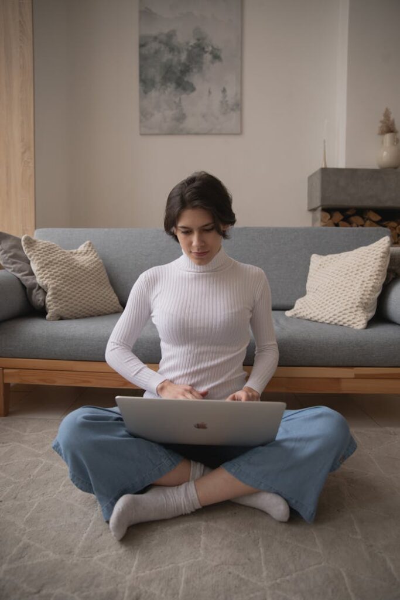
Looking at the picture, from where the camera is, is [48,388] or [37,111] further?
[37,111]

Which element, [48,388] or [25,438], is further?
[48,388]

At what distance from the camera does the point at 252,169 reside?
14.3 feet

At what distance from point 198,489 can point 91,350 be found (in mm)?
939

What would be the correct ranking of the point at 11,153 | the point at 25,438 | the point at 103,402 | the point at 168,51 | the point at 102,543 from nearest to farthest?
the point at 102,543 → the point at 25,438 → the point at 103,402 → the point at 11,153 → the point at 168,51

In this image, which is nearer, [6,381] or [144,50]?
[6,381]

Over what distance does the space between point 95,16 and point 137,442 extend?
4.27 meters

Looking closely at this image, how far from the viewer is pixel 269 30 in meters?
4.21

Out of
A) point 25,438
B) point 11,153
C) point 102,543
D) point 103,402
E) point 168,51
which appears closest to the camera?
point 102,543

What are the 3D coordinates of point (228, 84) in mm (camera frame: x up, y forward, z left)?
(1955, 4254, -255)

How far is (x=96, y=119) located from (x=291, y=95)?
5.93 feet

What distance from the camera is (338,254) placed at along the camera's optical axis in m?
2.37

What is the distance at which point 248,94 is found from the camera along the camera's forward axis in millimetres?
4277

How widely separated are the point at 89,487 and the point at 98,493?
0.05 metres

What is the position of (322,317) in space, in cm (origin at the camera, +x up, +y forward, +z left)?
(-8, 213, -56)

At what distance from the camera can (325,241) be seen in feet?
8.50

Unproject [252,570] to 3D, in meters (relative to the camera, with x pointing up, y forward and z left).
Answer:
(-0.60, 1.05, -0.12)

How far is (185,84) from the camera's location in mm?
4254

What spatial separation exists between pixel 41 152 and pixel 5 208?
690mm

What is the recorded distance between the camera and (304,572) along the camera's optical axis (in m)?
1.04

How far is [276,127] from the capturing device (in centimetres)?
431

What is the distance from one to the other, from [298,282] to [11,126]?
2.49 m

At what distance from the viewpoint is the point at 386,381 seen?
1946mm
